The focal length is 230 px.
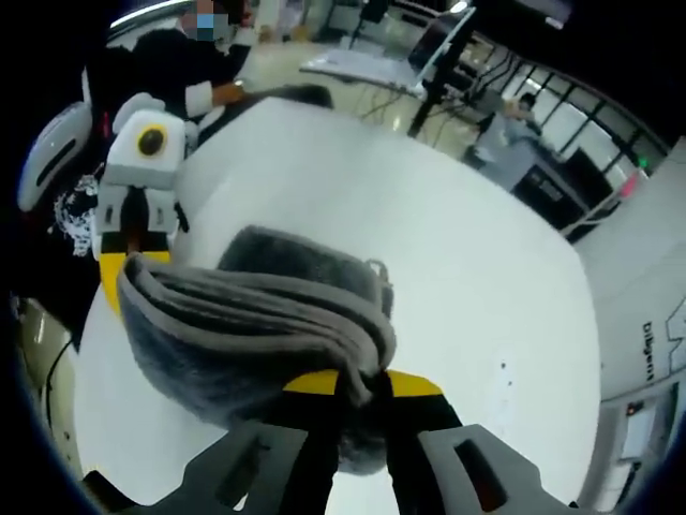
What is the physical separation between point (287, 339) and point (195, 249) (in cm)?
20.9

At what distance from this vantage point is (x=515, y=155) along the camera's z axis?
1.54m

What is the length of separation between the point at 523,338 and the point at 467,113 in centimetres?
396.3

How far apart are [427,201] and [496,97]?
4.64m

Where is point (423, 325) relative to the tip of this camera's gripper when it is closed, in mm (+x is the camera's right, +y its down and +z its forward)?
(69, 16, 139)

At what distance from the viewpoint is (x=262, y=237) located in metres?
0.23

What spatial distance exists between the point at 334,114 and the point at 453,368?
0.56m

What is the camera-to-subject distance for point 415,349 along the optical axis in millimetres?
250

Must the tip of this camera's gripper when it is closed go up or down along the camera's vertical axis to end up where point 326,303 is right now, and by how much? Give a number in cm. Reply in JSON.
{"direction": "up", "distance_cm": 3.6}

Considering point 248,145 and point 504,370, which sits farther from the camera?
point 248,145

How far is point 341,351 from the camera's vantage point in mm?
108

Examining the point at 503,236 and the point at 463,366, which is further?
the point at 503,236

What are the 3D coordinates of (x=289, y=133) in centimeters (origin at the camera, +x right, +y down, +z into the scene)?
(-13.3, -26.0, 37.1)

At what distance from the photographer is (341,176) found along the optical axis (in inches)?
13.67

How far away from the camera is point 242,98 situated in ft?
1.71

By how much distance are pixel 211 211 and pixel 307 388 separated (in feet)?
0.91

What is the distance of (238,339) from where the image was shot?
0.11 meters

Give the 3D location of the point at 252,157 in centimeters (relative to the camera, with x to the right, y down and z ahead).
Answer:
(-17.7, -18.5, 31.8)

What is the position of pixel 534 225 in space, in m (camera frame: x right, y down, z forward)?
(0.504, -0.121, 0.503)

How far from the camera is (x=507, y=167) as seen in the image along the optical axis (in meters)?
1.67

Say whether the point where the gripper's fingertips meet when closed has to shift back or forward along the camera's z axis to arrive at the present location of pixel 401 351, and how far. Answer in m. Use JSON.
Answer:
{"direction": "forward", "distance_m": 0.116}

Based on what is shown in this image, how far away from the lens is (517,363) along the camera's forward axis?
279 mm

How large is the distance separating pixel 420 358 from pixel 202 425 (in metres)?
0.26

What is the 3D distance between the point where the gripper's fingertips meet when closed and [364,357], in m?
0.02

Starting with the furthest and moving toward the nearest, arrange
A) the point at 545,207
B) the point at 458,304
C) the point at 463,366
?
the point at 545,207 → the point at 458,304 → the point at 463,366

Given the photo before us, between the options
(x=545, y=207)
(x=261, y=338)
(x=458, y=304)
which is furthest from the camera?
(x=545, y=207)

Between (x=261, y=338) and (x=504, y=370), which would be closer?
(x=261, y=338)
